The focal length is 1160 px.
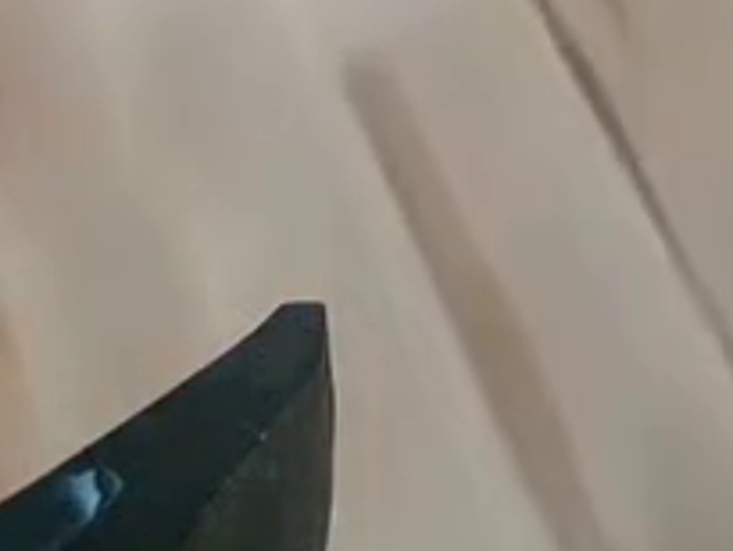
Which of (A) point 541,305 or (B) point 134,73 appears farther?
(B) point 134,73

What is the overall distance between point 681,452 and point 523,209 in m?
0.055

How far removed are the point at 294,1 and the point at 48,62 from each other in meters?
0.062

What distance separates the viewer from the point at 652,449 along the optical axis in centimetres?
20.8

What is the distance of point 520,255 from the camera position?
0.739 ft

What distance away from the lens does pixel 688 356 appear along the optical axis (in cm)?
21.0

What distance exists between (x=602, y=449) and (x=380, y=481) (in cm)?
4.3

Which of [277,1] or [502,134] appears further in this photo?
[277,1]

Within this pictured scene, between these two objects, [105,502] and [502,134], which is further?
[502,134]

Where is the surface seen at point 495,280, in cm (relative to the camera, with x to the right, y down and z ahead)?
(2.5, 0.1, 22.6)

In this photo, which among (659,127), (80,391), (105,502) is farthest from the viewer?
(80,391)

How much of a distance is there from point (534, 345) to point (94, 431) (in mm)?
93

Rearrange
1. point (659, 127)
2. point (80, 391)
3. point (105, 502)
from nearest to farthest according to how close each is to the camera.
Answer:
point (105, 502) < point (659, 127) < point (80, 391)

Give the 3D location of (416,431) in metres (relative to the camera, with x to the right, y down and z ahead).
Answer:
(0.010, 0.029, 0.224)

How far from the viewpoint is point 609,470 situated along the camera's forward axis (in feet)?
0.690

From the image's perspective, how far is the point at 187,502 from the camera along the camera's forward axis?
2.74 inches

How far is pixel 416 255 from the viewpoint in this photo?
233 mm

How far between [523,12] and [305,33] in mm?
49

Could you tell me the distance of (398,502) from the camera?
0.223 meters

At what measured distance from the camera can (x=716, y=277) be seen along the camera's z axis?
0.211 m

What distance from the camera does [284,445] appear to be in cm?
8.3

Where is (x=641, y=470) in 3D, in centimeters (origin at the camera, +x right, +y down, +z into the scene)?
(5.0, 3.5, 20.8)

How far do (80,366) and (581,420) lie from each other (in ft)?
0.349
